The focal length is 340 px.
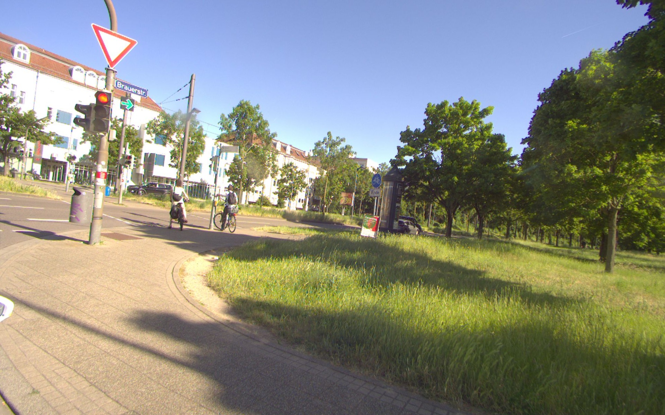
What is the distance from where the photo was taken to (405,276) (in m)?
6.88

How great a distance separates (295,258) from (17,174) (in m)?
47.3

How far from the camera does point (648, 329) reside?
4823 mm

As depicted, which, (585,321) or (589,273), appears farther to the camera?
(589,273)

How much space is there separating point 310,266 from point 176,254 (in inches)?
124

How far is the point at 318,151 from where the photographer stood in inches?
1341

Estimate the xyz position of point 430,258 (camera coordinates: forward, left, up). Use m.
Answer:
(10.92, -3.08, -1.27)

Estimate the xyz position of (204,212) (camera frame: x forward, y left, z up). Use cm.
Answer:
(2274, 860, 26)

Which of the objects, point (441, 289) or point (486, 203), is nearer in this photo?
point (441, 289)

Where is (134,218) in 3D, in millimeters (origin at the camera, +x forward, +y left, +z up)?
(14340, 8368, -64)

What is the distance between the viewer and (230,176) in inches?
2200

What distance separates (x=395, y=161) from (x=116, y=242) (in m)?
21.1

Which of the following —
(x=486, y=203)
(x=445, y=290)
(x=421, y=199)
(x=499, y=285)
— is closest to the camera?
(x=445, y=290)

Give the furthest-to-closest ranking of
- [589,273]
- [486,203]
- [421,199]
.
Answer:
[486,203] > [421,199] > [589,273]

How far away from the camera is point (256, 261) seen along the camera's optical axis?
7639 mm

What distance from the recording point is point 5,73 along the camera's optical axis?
137 feet

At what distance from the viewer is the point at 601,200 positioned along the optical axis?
14.0 m

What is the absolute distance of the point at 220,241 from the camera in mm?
10410

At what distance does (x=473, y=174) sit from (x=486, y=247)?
9.37 metres

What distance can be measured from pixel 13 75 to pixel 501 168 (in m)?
56.6

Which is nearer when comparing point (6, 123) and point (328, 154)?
point (328, 154)

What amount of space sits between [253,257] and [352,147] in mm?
27954

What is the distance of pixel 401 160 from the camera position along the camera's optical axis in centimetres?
2539
